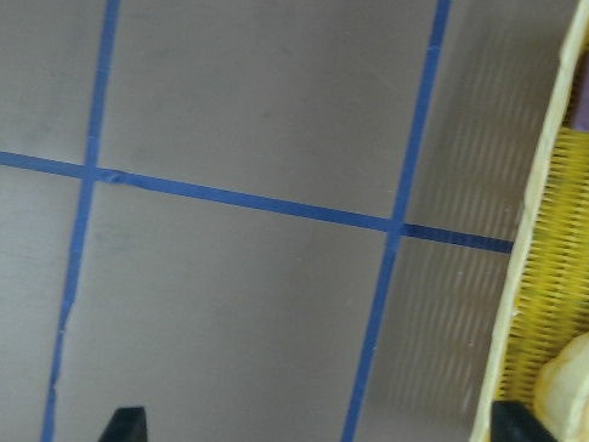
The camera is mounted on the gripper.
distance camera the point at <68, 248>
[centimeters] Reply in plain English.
Roughly 42.6 cm.
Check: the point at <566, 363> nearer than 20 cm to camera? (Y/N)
N
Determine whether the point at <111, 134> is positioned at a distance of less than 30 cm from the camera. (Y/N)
N
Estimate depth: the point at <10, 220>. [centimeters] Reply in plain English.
About 42.0 cm from the camera.
